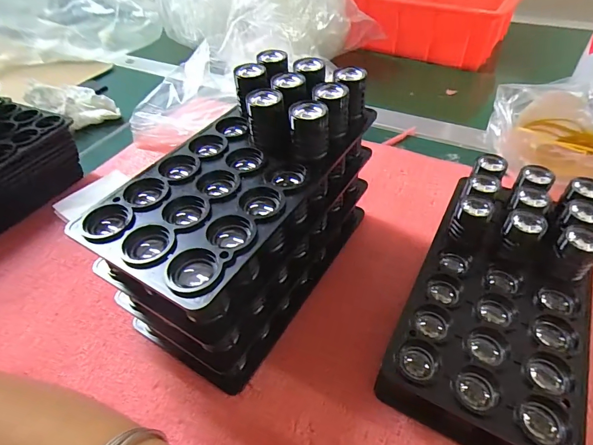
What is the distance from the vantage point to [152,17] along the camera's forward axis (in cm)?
57.3

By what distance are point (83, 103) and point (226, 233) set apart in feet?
1.330

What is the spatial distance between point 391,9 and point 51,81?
1.632 ft

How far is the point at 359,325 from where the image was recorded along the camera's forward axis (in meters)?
0.266

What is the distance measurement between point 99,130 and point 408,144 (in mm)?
411

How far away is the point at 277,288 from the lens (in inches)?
9.69

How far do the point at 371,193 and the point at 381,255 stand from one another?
79mm

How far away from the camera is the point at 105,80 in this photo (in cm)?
60.7

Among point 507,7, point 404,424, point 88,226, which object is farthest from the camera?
point 507,7

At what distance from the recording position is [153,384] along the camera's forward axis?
24.5 centimetres

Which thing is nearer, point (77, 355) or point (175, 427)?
point (175, 427)

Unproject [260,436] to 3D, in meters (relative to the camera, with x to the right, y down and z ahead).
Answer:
(-0.022, 0.128, 0.221)

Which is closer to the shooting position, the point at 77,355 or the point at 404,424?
the point at 404,424

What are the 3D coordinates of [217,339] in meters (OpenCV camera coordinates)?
(-0.044, 0.065, 0.204)

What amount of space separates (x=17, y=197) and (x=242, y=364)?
11.97 inches

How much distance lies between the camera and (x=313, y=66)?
257 millimetres

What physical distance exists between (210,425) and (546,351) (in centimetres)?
20.4

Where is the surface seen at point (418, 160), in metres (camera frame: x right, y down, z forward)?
(0.132, -0.067, 0.399)

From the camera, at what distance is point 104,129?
0.514m

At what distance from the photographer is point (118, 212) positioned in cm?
21.5

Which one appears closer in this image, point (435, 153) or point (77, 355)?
point (77, 355)

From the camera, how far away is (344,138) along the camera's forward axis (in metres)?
0.252

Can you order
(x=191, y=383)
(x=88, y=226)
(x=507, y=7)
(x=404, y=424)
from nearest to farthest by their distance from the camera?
(x=88, y=226) → (x=404, y=424) → (x=191, y=383) → (x=507, y=7)
